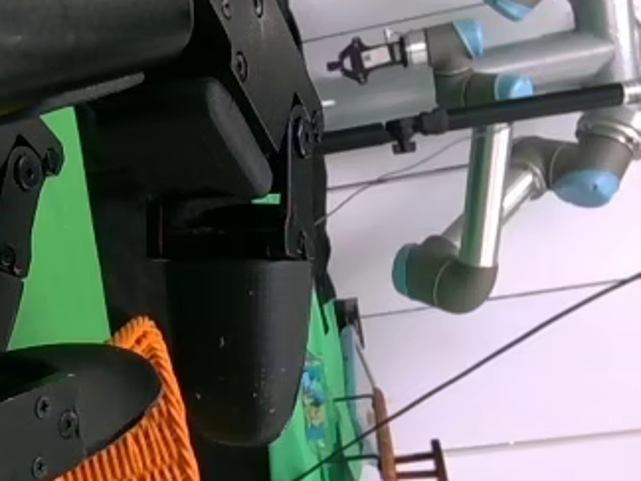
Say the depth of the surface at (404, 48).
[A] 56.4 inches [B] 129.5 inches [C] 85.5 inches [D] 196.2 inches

A

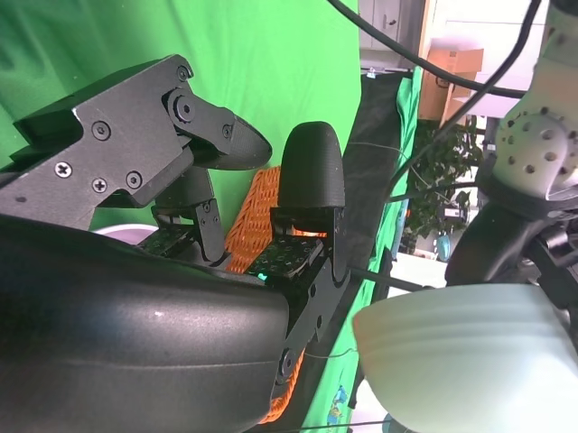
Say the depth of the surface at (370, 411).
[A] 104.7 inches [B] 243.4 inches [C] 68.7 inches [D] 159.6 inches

C

